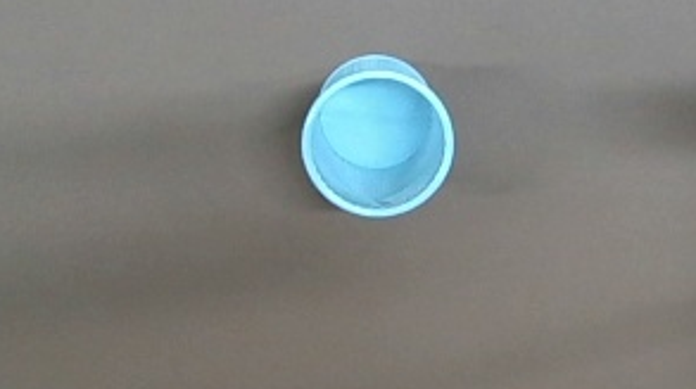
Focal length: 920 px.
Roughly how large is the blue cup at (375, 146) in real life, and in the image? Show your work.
Real size ≈ 9.4 cm
Endpoints: (339, 208), (419, 74)
Size in the image = √((419 - 339)² + (208 - 74)²) = 156 px
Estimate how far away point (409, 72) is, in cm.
59.9
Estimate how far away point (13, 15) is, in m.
0.62
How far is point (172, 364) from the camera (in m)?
0.67
